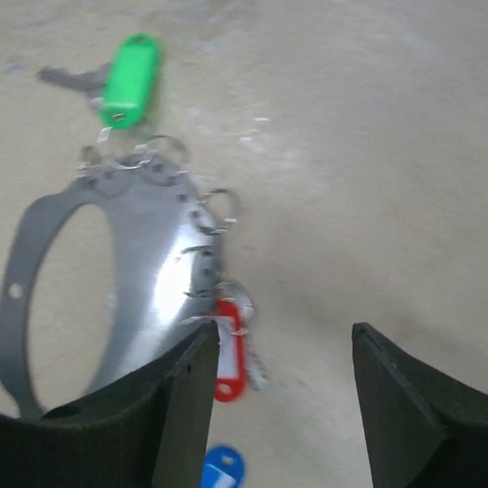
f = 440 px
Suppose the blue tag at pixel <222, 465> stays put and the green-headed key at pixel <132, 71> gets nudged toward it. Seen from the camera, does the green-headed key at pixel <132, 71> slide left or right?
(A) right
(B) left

(A)

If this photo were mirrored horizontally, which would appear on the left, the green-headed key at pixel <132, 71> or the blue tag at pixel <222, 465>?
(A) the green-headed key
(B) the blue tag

(B)

